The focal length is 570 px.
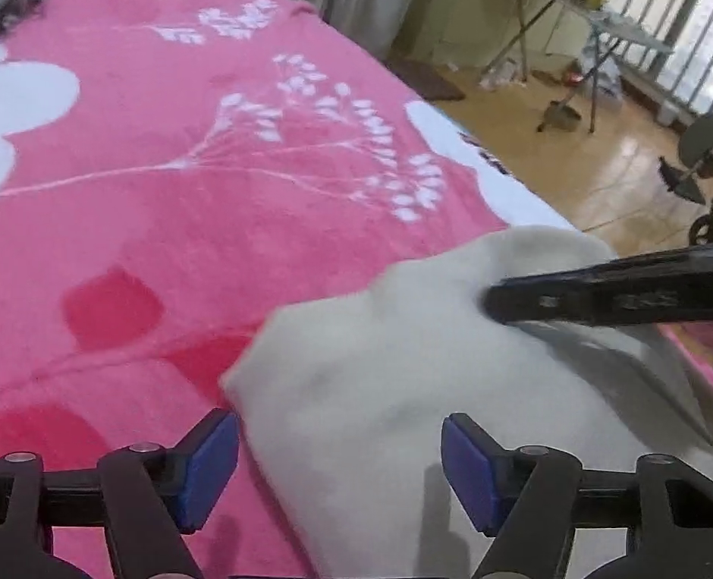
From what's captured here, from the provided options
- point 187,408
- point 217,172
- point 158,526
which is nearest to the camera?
point 158,526

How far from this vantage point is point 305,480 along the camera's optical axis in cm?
18.1

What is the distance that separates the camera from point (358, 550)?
16.8cm

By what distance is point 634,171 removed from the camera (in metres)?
1.976

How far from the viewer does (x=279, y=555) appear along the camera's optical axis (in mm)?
195

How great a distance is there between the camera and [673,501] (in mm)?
83

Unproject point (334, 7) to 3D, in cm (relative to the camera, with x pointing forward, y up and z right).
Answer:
(167.0, 90.3, -6.7)

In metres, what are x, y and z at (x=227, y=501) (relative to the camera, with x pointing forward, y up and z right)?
(0.205, -0.082, -0.049)

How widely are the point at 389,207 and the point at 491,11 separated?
1.917m

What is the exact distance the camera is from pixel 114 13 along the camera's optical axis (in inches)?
18.36

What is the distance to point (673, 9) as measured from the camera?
2393 millimetres

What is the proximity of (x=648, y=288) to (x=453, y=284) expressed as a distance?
8.3cm

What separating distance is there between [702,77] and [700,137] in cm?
119.0

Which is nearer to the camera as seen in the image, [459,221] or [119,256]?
[119,256]

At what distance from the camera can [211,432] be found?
0.403ft

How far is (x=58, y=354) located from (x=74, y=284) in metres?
0.042

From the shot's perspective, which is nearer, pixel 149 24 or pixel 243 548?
pixel 243 548

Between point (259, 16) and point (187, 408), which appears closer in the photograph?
point (187, 408)

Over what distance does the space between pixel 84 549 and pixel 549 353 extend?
0.199 m

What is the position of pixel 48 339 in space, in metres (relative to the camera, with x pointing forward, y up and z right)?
(0.227, -0.022, -0.137)

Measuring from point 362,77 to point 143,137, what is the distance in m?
0.226

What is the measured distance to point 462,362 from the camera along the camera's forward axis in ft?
0.690

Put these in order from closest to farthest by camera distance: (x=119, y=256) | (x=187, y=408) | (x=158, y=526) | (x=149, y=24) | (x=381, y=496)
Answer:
(x=158, y=526) < (x=381, y=496) < (x=187, y=408) < (x=119, y=256) < (x=149, y=24)
